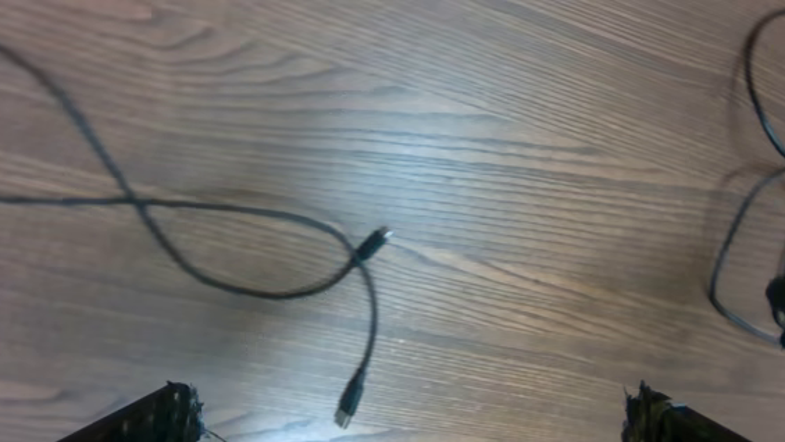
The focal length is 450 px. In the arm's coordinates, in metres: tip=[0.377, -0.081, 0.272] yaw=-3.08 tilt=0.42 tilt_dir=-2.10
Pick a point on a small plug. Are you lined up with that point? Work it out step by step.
Small plug: pixel (349, 402)
Spot straight below the gripper: (333, 255)
Gap right in the picture: about 0.012 m
Gap up in the picture: about -0.123 m
Picture right, in the arm's axes = (cos(yaw), sin(yaw)) = (cos(-3.08), sin(-3.08)) = (-0.998, -0.062)
Picture up, in the arm's axes = (-sin(yaw), cos(yaw)) = (0.062, -0.998)
Move = gap right * picture right + gap up * picture up = 0.012 * (-0.998, -0.062) + (-0.123) * (0.062, -0.998) = (-0.020, 0.122) m
Goal = tip + move = (0.377, -0.081) + (-0.020, 0.122) = (0.357, 0.041) m
Length of the move = sqrt((-0.020)^2 + 0.122^2) = 0.124 m
Lined up (within 0.02 m)? 0.124 >= 0.02, so no
